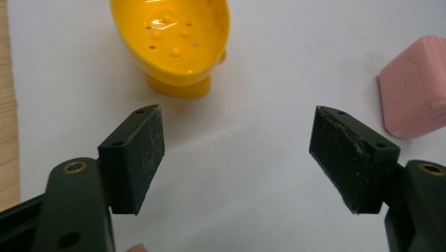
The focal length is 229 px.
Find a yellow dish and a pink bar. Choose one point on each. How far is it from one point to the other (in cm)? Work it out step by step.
Yellow dish: at (173, 36), depth: about 17.3 cm
Pink bar: at (414, 89), depth: about 17.5 cm
Difference in the image plane: about 19.0 cm
Depth difference = 17.5 - 17.3 = 0.2 cm
Straight-line distance = sqrt(difference in the image plane^2 + depth difference^2) = sqrt(19.0^2 + 0.2^2) = 19.0 cm
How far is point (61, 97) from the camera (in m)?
0.161
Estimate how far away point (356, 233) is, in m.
0.150
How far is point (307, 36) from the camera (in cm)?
23.8
